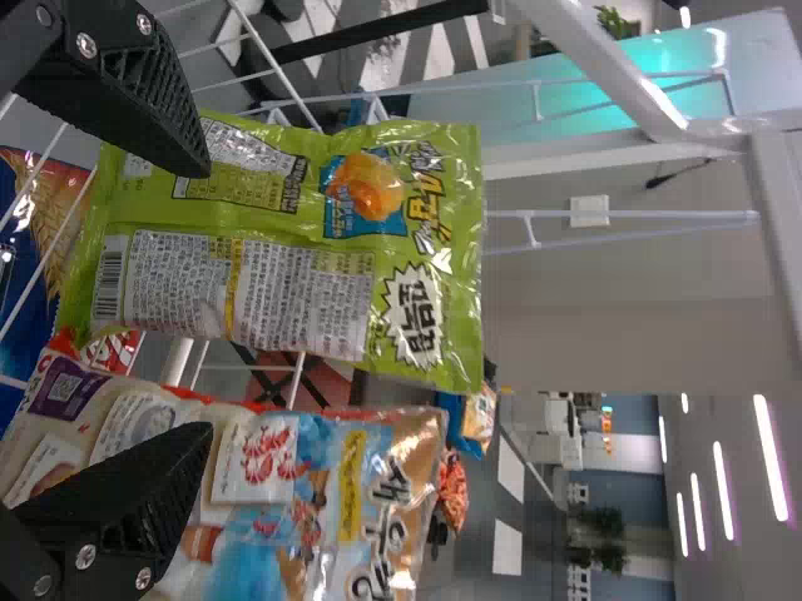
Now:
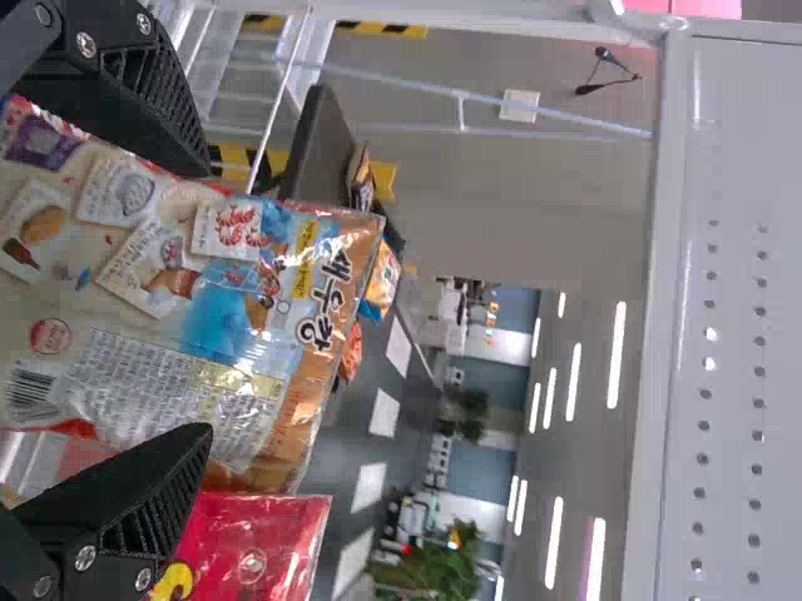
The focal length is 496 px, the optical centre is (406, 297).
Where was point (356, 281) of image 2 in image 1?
[421, 499]
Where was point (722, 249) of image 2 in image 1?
out of view
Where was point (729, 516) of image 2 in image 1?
out of view
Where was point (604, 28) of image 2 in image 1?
[668, 141]
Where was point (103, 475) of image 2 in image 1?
on the gripper
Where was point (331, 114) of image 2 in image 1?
hidden
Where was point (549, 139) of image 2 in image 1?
[629, 237]
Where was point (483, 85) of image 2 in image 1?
[548, 198]
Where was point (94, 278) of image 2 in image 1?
hidden
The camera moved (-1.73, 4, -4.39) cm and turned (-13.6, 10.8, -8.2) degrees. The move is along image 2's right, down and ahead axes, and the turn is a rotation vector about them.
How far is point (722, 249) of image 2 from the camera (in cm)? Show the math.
Same point in image 1: out of view, so can't triangulate
Depth by eye ~ 26.4 cm
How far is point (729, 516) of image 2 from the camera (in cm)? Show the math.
Same point in image 1: out of view, so can't triangulate
Depth by eye ~ 22.8 cm
